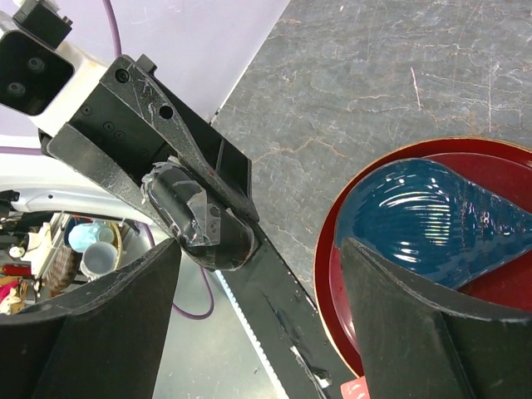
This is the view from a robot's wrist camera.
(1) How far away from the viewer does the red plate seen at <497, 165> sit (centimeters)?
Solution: 34.7
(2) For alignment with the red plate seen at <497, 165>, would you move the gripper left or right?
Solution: right
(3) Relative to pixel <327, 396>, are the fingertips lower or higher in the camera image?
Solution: higher
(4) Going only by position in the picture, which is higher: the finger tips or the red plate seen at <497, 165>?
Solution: the red plate seen at <497, 165>
